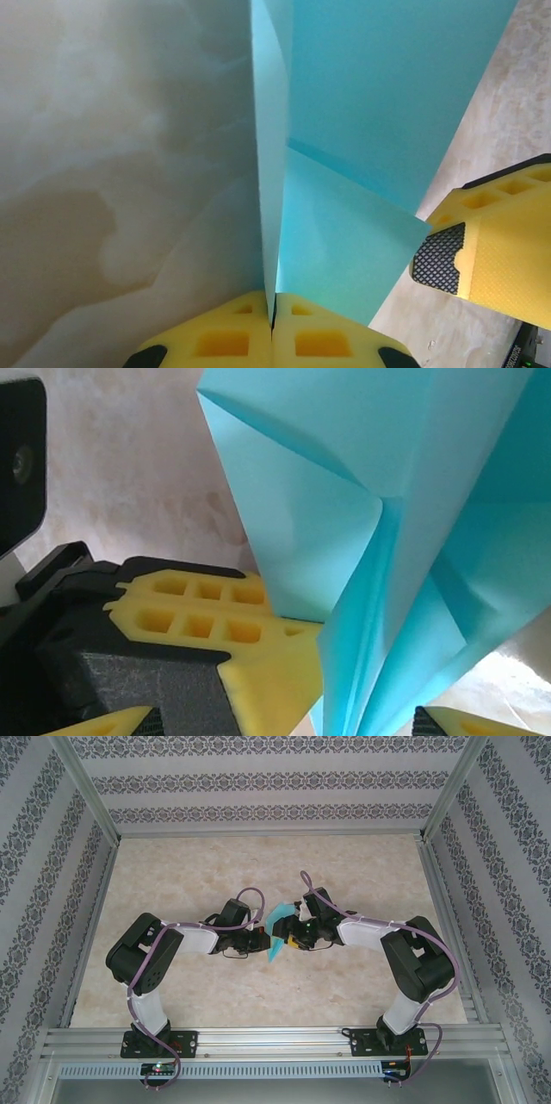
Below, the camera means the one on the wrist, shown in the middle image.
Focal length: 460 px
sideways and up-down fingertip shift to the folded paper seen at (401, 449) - right: 2.6 cm and up: 4.9 cm
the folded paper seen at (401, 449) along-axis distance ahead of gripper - 3.6 cm
